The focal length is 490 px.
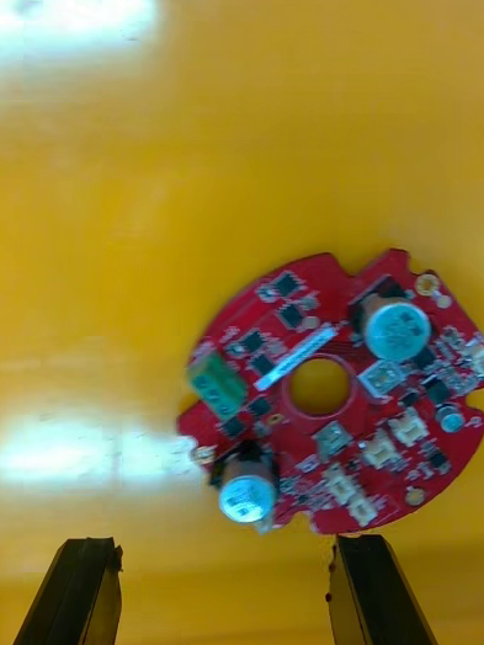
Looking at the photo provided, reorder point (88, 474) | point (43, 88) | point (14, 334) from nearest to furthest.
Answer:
point (43, 88)
point (14, 334)
point (88, 474)

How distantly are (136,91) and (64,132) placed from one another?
2.1 centimetres

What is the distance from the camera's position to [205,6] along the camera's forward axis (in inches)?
4.42

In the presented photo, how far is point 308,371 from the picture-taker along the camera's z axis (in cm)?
15.1

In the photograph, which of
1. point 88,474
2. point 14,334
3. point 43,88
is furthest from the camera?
point 88,474

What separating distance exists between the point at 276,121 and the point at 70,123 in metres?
0.052

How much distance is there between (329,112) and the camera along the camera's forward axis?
124mm

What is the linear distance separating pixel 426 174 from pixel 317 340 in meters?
0.055

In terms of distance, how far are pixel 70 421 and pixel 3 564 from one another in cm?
6.8

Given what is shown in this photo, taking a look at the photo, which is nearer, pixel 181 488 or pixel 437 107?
pixel 437 107

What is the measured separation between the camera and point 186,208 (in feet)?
0.426

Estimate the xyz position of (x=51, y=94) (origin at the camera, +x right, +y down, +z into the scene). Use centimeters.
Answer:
(-4.7, -5.6, 11.6)

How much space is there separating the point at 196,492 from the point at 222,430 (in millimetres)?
31

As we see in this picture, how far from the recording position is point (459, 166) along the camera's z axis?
132 mm

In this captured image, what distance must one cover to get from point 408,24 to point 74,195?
9.3cm

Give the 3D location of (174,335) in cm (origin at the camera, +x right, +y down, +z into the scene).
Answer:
(-2.0, 0.4, 14.3)

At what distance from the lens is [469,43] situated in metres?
0.121

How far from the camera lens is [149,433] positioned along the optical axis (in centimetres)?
15.6

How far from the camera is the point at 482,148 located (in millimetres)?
131

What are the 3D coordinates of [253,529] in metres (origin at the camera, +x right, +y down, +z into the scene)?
(0.004, 0.076, 0.176)

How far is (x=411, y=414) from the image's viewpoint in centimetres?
15.1

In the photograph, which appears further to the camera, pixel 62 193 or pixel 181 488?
pixel 181 488

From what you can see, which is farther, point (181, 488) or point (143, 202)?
point (181, 488)
